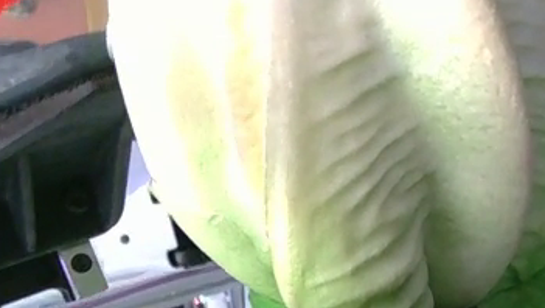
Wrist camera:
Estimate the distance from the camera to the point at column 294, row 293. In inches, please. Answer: 3.8 inches
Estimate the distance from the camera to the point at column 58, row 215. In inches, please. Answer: 7.9 inches
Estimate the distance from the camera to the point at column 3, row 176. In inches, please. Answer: 7.0 inches
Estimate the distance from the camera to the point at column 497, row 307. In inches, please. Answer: 4.6 inches
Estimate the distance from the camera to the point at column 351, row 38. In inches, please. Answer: 3.6 inches
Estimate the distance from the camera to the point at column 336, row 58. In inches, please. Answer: 3.6 inches
